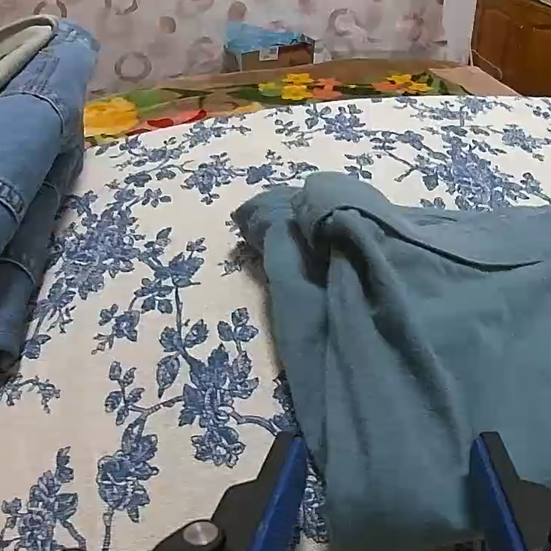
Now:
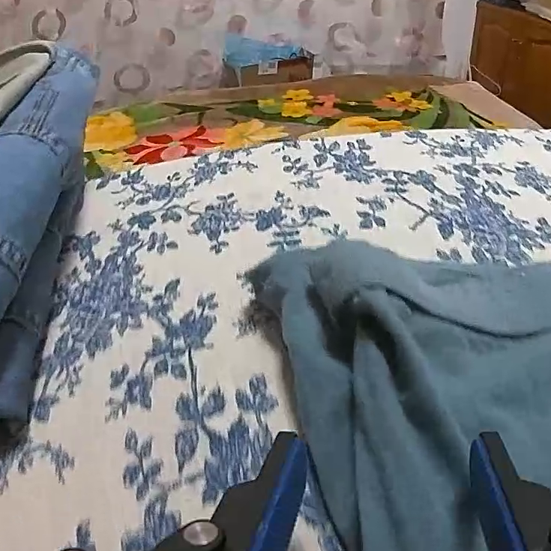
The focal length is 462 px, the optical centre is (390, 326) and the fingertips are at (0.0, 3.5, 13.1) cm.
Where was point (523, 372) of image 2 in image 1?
[500, 300]
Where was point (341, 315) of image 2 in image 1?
[316, 238]
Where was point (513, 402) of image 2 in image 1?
[488, 326]
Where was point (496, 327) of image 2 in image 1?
[473, 258]
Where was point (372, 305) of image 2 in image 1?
[345, 225]
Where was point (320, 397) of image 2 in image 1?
[297, 324]
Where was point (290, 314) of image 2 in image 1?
[271, 247]
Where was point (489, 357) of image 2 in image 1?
[465, 284]
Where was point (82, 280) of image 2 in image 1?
[79, 233]
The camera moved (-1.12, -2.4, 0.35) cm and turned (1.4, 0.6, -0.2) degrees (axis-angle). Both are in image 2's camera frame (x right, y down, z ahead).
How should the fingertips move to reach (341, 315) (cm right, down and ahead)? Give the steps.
Same point in image 1: (316, 238)
Lens distortion: small
Without the rotation = (316, 238) rotated by (-1.4, -0.6, 0.2) degrees = (312, 249)
Parallax in y = 249 - 315 = -66 px
Pixels from centre = 249 - 326 = -77 px
Depth = (focal length × move down - pixels from centre × move ahead) / parallax = (462 × (-2.4) - (-77) × 0.35) / (-66) = (-1108.8 - (-26.95)) / (-66) = -1081.85 / (-66) = 16.4 cm
Right of the camera = (x - centre x) × depth / focal length = (341 - 390) × 16.4 / 462 = -1.7 cm
Down from the camera = (y - centre y) × depth / focal length = (315 - 326) × 16.4 / 462 = -0.4 cm
From the fingertips = (right, down, depth) - fingertips = (-1.7, -0.4, 16.4) - (0.0, 3.5, 13.1) = (-1.7, -3.9, 3.3) cm
Between the fingers? no
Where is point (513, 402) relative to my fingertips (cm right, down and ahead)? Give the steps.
Same point in image 1: (488, 326)
Lens distortion: small
Without the rotation = (488, 326) rotated by (-1.4, -0.6, 0.2) degrees = (483, 338)
Parallax in y = 338 - 402 = -64 px
Pixels from centre = 338 - 326 = 12 px
Depth = (focal length × move down - pixels from centre × move ahead) / parallax = (462 × (-2.4) - 12 × 0.35) / (-64) = (-1108.8 - 4.2) / (-64) = -1113 / (-64) = 17.4 cm
Right of the camera ≈ 4.8 cm
Down from the camera ≈ 3.0 cm
From the fingertips = (right, down, depth) - fingertips = (4.8, 3.0, 17.4) - (0.0, 3.5, 13.1) = (4.8, -0.5, 4.3) cm
Between the fingers? no
